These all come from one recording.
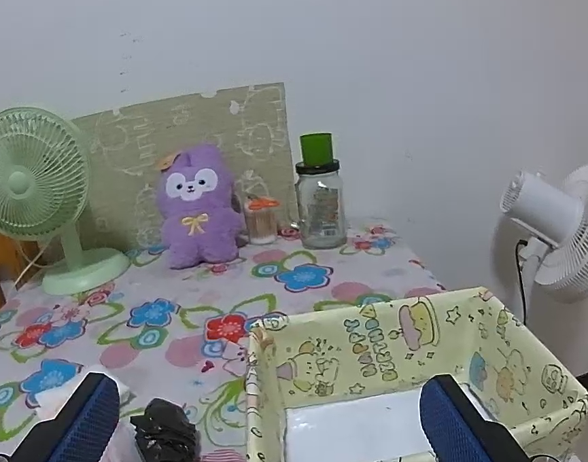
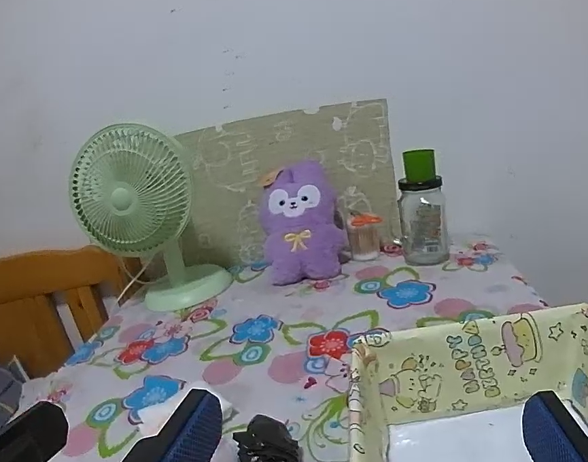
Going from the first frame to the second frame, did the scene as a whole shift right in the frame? yes
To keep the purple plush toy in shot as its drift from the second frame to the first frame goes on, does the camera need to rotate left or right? left
